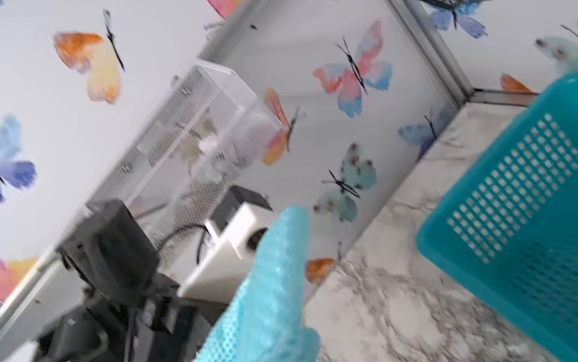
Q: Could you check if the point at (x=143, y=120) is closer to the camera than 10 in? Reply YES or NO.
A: NO.
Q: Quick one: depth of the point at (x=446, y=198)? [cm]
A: About 52.9 cm.
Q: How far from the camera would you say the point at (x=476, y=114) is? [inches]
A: About 30.0 in.
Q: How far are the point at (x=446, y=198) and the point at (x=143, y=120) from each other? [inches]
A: About 18.2 in.
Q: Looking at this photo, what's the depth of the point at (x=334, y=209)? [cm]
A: About 82.9 cm.
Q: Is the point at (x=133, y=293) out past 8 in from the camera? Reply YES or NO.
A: YES.
